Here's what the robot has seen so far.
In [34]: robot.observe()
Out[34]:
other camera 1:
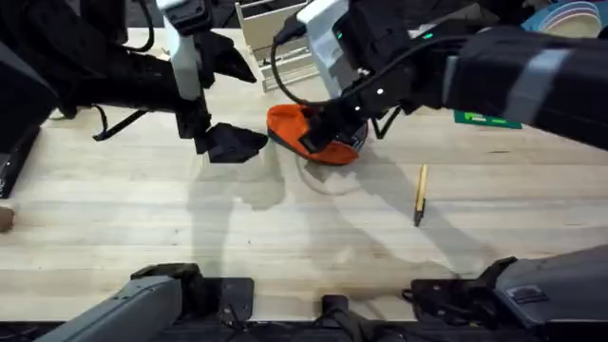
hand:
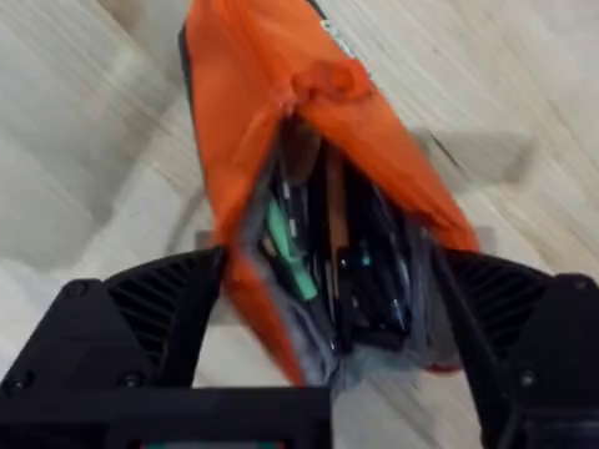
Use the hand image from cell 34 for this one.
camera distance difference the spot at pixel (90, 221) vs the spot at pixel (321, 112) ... 9.0 centimeters
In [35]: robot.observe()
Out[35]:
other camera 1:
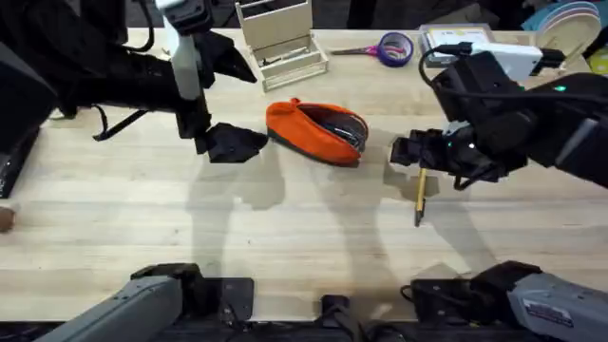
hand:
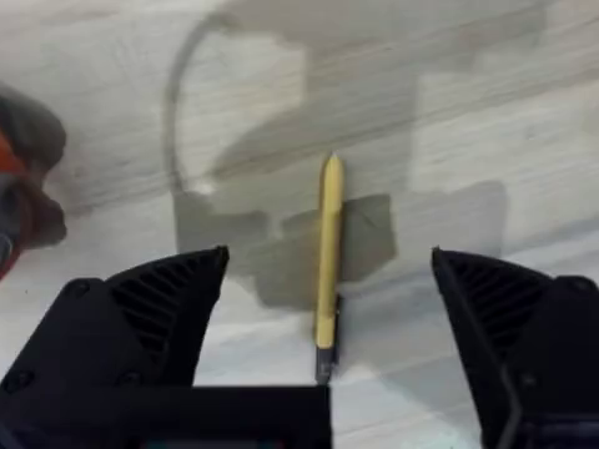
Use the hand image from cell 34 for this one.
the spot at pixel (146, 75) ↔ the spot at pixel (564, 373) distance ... 25.6 centimeters
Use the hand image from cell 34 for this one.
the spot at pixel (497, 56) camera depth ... 26.2 centimeters
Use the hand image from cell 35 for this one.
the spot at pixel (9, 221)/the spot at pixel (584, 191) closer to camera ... the spot at pixel (9, 221)
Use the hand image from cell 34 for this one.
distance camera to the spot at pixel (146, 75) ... 27.1 centimeters
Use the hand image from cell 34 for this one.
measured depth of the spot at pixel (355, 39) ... 26.4 centimeters
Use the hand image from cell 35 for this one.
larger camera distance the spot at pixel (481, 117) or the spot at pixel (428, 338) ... the spot at pixel (428, 338)
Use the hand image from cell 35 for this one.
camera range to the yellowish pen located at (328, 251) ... 25.5 centimeters
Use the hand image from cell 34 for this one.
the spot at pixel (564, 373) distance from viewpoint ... 10.4 centimeters
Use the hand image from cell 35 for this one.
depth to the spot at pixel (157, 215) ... 25.5 centimeters
